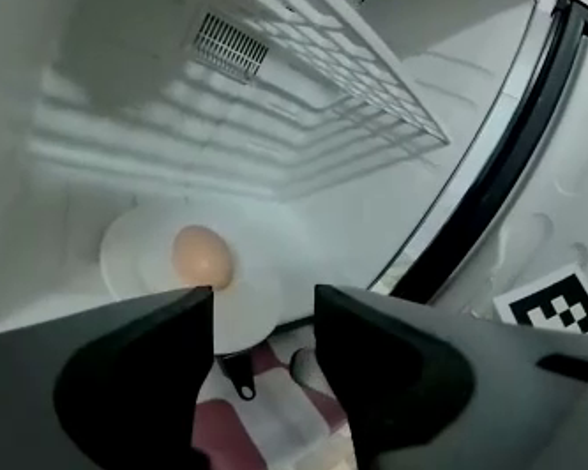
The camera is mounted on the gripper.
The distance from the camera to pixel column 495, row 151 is 0.234m.
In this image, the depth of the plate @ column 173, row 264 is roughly 0.209m.
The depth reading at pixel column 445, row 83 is 0.252m.
